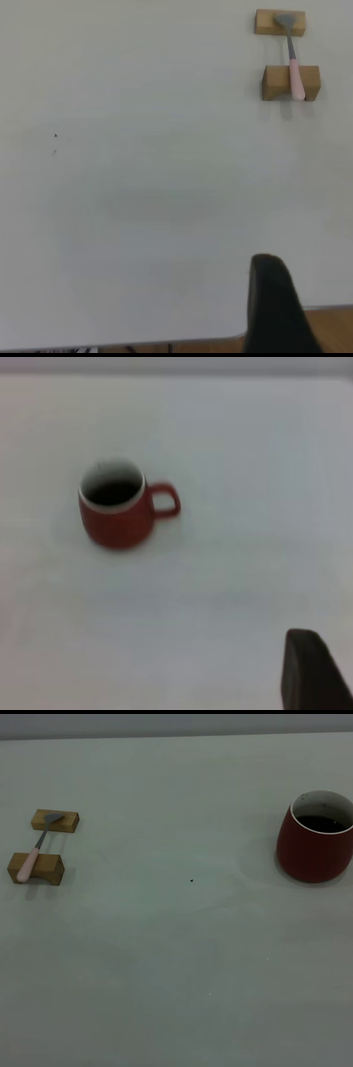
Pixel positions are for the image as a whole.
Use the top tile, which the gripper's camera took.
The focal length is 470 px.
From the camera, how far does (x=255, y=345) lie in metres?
0.08

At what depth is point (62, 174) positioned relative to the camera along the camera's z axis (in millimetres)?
522

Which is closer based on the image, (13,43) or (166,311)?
(166,311)

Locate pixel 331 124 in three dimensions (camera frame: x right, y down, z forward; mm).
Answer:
(179, -60, 550)

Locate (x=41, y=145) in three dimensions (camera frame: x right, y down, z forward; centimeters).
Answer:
(-15.2, -3.5, 53.9)

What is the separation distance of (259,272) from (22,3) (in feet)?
2.04

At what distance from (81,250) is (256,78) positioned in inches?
11.47

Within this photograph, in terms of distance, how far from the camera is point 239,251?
0.48 m

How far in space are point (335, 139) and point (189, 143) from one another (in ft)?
0.55

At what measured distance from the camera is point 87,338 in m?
0.45

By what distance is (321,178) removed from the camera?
0.52 m

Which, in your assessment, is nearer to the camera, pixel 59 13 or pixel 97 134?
pixel 97 134

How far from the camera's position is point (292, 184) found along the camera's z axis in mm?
516

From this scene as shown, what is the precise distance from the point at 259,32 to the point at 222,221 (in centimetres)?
26.4

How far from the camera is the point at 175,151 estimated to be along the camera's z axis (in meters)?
0.54

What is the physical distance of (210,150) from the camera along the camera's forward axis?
535 millimetres

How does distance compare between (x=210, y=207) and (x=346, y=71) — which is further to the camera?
(x=346, y=71)

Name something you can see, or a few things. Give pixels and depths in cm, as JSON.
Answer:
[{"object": "pink spoon", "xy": [297, 81], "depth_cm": 52.1}]
